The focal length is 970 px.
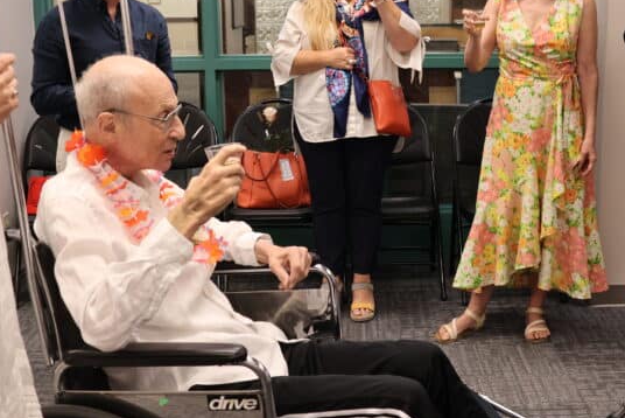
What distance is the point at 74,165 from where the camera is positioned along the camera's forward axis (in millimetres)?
2068

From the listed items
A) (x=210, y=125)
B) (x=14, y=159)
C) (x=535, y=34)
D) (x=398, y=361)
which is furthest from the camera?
(x=210, y=125)

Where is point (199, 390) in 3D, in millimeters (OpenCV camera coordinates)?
(-224, 363, 1979)

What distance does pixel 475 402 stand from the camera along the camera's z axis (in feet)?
7.10

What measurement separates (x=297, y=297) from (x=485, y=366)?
1478 millimetres

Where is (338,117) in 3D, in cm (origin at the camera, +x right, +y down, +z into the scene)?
(11, -38, 404)

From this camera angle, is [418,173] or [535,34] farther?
[418,173]

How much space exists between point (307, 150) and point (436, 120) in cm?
109

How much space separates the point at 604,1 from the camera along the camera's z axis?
407cm

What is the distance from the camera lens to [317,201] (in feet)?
13.7

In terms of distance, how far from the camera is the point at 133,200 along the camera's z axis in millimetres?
2068

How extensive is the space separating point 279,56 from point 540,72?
1085mm

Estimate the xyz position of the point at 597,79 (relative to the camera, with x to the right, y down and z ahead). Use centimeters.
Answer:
(116, -53, 391)

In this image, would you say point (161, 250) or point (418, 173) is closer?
point (161, 250)

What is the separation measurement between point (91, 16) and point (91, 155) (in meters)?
1.82

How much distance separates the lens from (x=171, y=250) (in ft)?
5.89

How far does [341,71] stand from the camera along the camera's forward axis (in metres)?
4.03

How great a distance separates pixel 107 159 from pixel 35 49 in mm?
1921

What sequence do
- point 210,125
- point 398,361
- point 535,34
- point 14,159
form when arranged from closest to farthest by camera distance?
point 14,159
point 398,361
point 535,34
point 210,125

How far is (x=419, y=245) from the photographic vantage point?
5.03 metres

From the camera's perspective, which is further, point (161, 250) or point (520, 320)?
point (520, 320)

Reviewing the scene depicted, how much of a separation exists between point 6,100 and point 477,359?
8.82ft

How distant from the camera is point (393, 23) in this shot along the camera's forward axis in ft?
13.0
